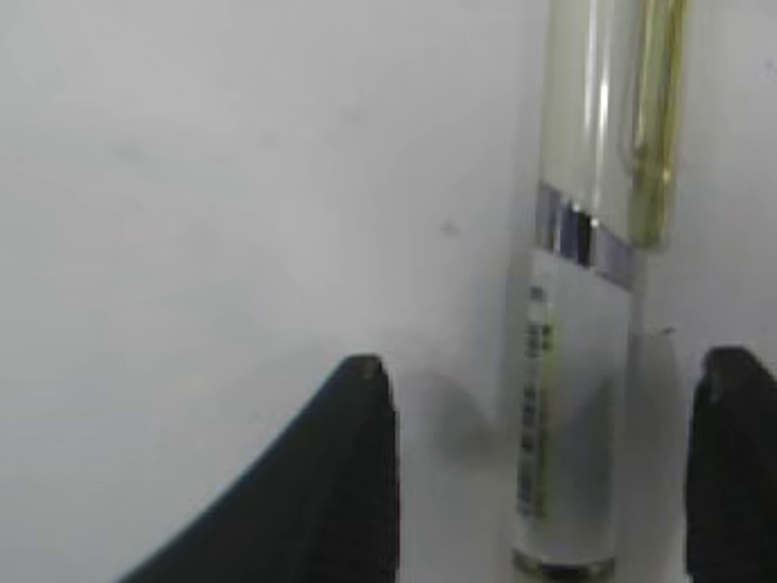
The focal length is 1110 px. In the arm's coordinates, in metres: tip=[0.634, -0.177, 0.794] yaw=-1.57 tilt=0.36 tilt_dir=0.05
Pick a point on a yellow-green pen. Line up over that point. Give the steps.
Yellow-green pen: pixel (588, 240)
Where the gripper would land: (535, 380)
Error right in the image: about 0.006 m
Error up in the image: about 0.016 m
Image right, in the arm's axes = (cos(yaw), sin(yaw)) = (cos(-1.57), sin(-1.57)) = (0.001, -1.000)
Image up, in the arm's axes = (-sin(yaw), cos(yaw)) = (1.000, 0.001)
Move = error right * image right + error up * image up = 0.006 * (0.001, -1.000) + 0.016 * (1.000, 0.001) = (0.016, -0.006) m
Target = tip + move = (0.634, -0.177) + (0.016, -0.006) = (0.650, -0.183) m
Distance to move = sqrt(0.016^2 + (-0.006)^2) = 0.017 m
Already lined up (within 0.02 m)? 0.017 < 0.02, so yes
